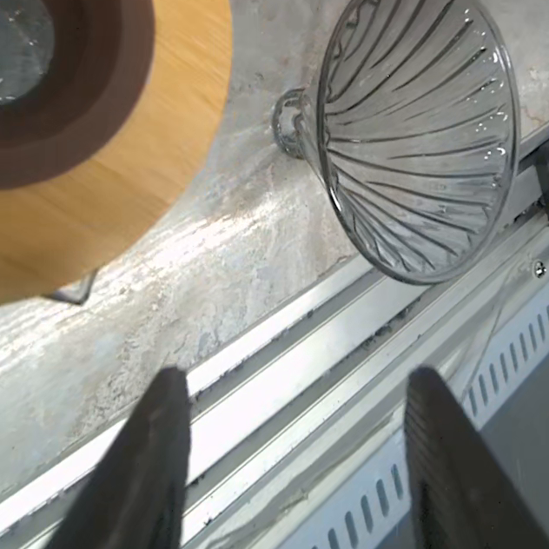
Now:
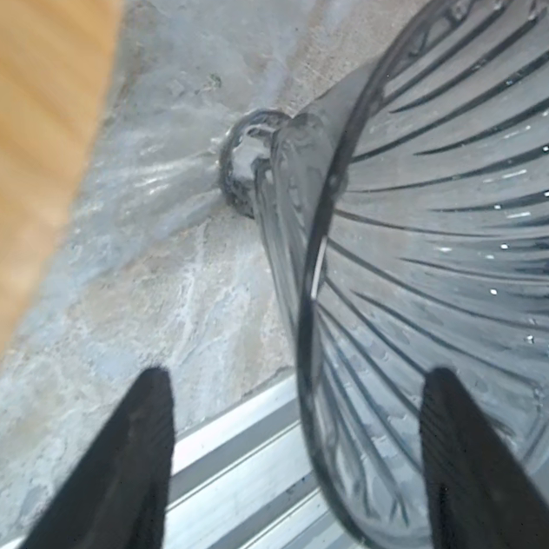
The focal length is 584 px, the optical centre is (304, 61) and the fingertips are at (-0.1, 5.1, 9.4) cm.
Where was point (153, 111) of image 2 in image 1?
[226, 102]
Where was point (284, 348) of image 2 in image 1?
[341, 243]
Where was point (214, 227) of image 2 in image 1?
[277, 167]
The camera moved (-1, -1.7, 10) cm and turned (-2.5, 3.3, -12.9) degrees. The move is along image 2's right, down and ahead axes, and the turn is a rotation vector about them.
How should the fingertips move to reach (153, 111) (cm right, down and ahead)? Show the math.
Match in image 1: (226, 102)
Lens distortion: small
With the camera's turn undone = (226, 102) rotated by (2.5, -3.3, 12.9) degrees = (187, 55)
Disparity in y = 55 - 111 = -56 px
Pixels from centre = 55 - 61 = -6 px
Depth = (focal length × move down - pixels from centre × move ahead) / disparity = (584 × (-1.7) - (-6) × 10) / (-56) = (-992.8 - (-60)) / (-56) = -932.8 / (-56) = 16.7 cm
Right of the camera = (x - centre x) × depth / focal length = (153 - 304) × 16.7 / 584 = -4.3 cm
Down from the camera = (y - centre y) × depth / focal length = (111 - 61) × 16.7 / 584 = 1.4 cm
Offset = (right, down, depth) - fingertips = (-4.3, 1.4, 16.7) - (-0.1, 5.1, 9.4) = (-4.2, -3.7, 7.3) cm
Between the fingers? no
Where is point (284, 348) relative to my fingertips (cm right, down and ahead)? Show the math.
Match in image 1: (341, 243)
Lens distortion: small
With the camera's turn undone = (341, 243) rotated by (2.5, -3.3, 12.9) degrees = (269, 215)
Disparity in y = 215 - 348 = -133 px
Pixels from centre = 215 - 61 = 154 px
Depth = (focal length × move down - pixels from centre × move ahead) / disparity = (584 × (-1.7) - 154 × 10) / (-133) = (-992.8 - 1540) / (-133) = -2532.8 / (-133) = 19.0 cm
Right of the camera ≈ -0.6 cm
Down from the camera ≈ 8.7 cm
Offset = (right, down, depth) - fingertips = (-0.6, 8.7, 19.0) - (-0.1, 5.1, 9.4) = (-0.5, 3.6, 9.6) cm
Between the fingers? no
